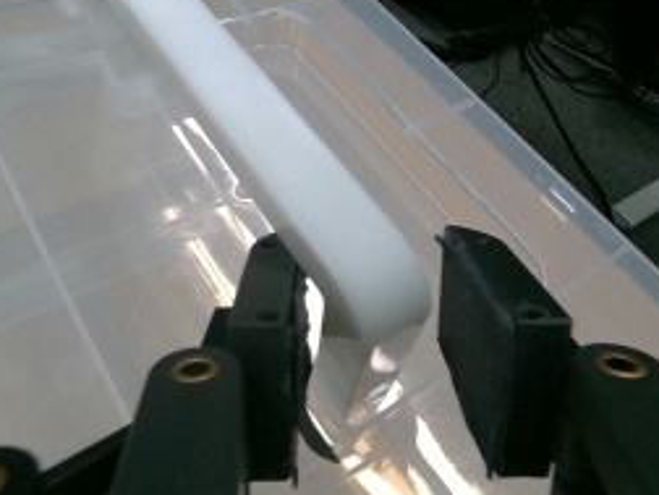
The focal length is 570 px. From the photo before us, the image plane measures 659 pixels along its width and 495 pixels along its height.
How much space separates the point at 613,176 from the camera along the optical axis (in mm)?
1439

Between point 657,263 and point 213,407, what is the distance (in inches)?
57.24

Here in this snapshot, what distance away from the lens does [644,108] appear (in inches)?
64.03

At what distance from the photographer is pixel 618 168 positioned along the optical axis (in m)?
1.460

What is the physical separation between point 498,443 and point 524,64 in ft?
5.713

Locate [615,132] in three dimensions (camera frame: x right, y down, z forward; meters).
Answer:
(0.785, -0.315, 1.544)

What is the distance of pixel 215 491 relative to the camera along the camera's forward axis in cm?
5.3

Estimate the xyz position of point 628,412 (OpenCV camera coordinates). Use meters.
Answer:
(0.033, 0.018, 0.064)

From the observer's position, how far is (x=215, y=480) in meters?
0.054

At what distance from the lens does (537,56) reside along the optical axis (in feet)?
5.486

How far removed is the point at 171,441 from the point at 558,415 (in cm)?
5.1

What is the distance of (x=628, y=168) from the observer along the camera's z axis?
1.467 metres

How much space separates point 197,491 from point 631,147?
5.592ft

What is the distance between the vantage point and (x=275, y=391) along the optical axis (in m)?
0.077
